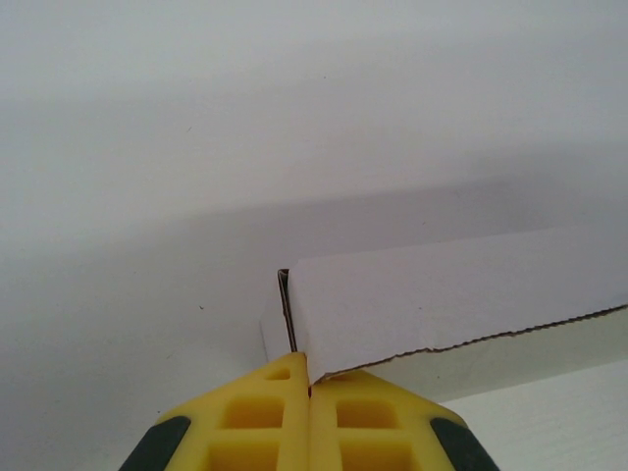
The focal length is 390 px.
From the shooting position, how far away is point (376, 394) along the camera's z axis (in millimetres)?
73

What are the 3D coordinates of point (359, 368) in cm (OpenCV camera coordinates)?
(1.1, 2.9, 8.3)

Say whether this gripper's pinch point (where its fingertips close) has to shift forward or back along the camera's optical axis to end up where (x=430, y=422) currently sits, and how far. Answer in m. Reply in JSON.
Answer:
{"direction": "back", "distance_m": 0.030}

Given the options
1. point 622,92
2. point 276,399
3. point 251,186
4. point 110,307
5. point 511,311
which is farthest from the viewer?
point 622,92

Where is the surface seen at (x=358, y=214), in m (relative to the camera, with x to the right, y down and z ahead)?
(0.027, -0.012, 0.213)

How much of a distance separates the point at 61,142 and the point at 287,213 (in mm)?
121

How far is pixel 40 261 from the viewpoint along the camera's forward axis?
17.6 centimetres

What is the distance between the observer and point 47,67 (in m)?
0.206

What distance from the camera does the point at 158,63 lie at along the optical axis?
21.9cm

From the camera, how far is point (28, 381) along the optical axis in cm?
16.1

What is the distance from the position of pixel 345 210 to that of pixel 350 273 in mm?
118

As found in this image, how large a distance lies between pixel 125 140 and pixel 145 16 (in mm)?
85

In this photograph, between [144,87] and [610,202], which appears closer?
[144,87]

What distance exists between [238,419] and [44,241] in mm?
157

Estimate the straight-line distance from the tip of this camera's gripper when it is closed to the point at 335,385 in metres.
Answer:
0.018

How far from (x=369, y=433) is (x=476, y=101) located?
250 millimetres

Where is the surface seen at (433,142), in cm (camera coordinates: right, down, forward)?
(7.6, -5.7, 23.8)

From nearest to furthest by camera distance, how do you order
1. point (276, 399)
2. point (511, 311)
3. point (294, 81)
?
point (276, 399) → point (511, 311) → point (294, 81)

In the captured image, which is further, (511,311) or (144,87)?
(144,87)

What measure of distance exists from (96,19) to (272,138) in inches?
4.91

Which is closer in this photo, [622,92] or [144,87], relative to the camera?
[144,87]

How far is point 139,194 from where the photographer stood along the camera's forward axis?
194mm

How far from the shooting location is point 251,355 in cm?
18.0

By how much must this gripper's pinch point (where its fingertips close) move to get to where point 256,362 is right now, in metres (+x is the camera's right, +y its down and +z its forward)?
(-0.027, 0.025, 0.087)

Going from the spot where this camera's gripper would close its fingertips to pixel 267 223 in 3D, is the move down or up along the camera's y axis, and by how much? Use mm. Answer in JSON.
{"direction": "up", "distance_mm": 41}

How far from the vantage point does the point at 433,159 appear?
23.4 cm

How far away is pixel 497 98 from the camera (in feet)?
0.851
